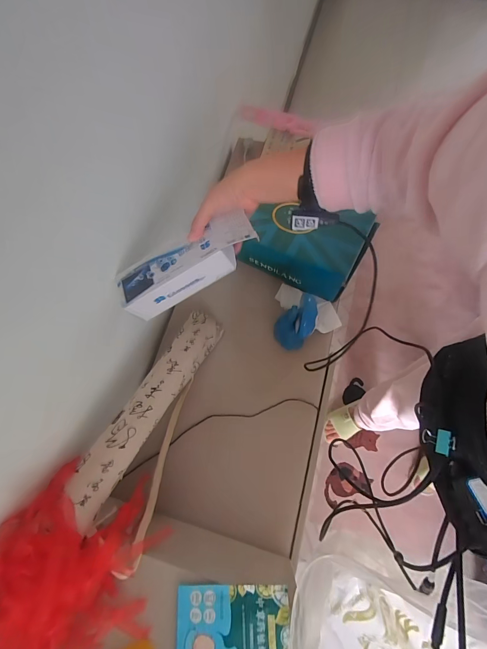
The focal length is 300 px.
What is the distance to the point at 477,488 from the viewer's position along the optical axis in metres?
0.308

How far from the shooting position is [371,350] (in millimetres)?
1324

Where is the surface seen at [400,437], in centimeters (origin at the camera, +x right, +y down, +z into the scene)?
(64.5, 46.7, 121.8)

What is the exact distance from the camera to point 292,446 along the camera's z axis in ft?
2.152

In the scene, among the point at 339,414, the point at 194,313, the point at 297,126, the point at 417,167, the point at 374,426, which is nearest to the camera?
the point at 417,167

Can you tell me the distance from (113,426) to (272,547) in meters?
0.396

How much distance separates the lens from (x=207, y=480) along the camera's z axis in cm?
64.0

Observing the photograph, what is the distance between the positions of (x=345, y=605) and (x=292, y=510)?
26.5cm

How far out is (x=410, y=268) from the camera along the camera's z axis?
143.2 cm

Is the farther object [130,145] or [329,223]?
[130,145]

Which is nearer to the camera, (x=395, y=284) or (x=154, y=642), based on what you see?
(x=154, y=642)

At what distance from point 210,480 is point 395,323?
1.168 m

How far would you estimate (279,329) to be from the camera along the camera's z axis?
675mm

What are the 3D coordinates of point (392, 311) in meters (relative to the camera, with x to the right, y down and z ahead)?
(0.721, -0.064, 1.437)

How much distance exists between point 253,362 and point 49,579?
49.1cm

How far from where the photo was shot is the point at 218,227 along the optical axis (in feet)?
1.502

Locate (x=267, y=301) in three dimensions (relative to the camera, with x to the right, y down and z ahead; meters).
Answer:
(0.060, -0.059, 0.756)

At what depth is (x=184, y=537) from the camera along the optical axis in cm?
58.2

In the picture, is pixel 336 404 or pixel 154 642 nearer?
pixel 154 642

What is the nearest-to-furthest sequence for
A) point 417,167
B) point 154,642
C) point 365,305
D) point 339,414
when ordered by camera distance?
point 417,167
point 154,642
point 339,414
point 365,305

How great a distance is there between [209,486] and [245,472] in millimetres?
82

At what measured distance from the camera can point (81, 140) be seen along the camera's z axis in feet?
1.753

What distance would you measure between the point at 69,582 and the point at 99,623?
4.19 inches
